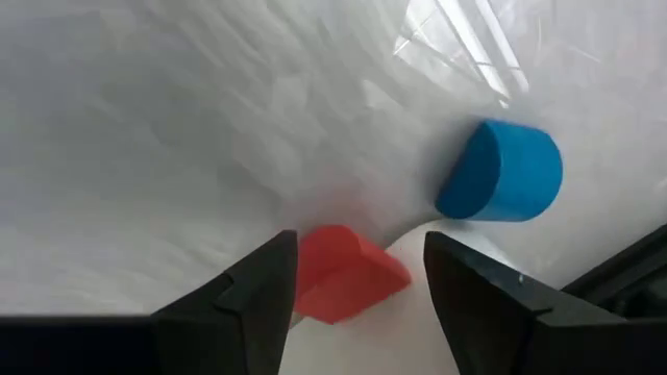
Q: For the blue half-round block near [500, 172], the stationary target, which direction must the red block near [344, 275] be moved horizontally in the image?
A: right
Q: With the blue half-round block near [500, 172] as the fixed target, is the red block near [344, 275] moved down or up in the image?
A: up
